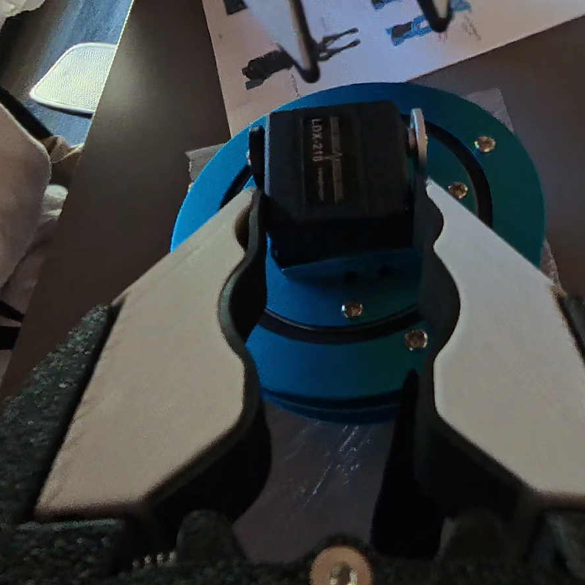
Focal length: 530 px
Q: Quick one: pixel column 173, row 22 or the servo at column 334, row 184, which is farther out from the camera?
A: Farther: pixel column 173, row 22
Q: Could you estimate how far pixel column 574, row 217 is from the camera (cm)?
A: The camera is 21.9 centimeters from pixel column 574, row 217.
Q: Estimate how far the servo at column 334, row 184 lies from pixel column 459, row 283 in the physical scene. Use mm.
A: That's roughly 58 millimeters.
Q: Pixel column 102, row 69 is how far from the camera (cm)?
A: It's roughly 59.0 centimeters from the lens.
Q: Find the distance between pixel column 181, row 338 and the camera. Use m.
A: I'd say 0.088 meters.
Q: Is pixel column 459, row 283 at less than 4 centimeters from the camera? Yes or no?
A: No.
